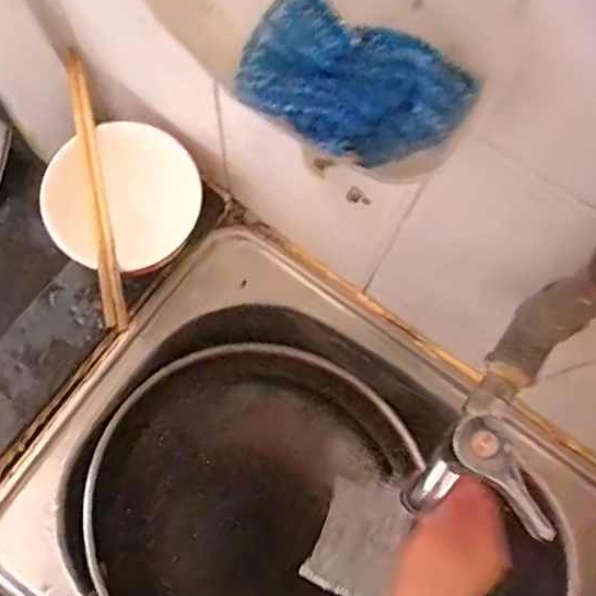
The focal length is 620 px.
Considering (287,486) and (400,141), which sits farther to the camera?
(287,486)

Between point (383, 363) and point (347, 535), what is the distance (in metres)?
0.182

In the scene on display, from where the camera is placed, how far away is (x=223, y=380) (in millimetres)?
636

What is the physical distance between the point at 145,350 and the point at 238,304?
9.4 cm

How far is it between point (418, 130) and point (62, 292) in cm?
38.7

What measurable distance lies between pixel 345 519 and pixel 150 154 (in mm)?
395

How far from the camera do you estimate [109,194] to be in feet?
1.637

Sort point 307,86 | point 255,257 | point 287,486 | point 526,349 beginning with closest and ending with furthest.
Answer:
point 307,86, point 526,349, point 255,257, point 287,486

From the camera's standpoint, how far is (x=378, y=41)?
24.0cm

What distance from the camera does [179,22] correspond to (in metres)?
0.236

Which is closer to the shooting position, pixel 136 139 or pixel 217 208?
pixel 136 139

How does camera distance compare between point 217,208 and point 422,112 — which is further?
point 217,208

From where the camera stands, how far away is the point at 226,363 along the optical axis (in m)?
0.639

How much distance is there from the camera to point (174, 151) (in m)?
0.505

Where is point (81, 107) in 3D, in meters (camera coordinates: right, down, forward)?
(-0.172, -0.149, 0.493)

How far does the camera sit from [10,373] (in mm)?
516

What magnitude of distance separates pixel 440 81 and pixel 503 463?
17.9 cm

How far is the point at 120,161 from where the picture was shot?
1.649 feet

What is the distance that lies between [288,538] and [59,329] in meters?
0.309

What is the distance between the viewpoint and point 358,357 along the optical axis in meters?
0.584

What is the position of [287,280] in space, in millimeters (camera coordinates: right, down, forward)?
(-11, -15, 572)

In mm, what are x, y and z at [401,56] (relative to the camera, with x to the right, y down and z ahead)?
(38, -89, 242)

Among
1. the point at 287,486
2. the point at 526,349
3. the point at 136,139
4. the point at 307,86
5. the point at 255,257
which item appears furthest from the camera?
the point at 287,486
